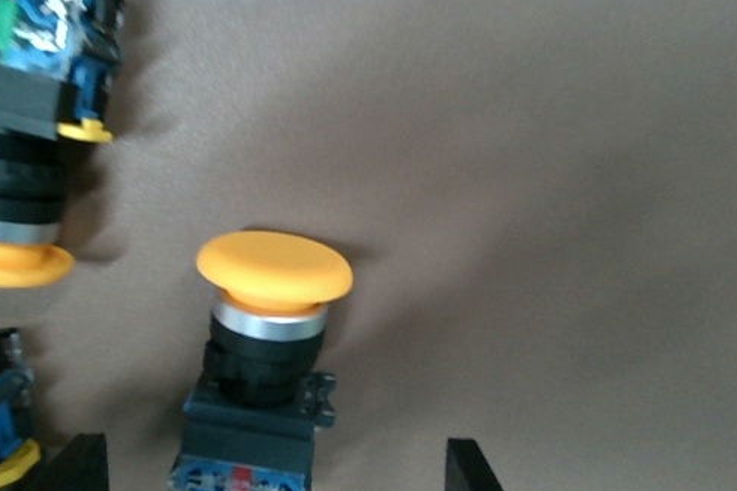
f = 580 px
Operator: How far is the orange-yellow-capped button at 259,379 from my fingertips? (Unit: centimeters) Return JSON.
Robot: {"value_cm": 3.2}
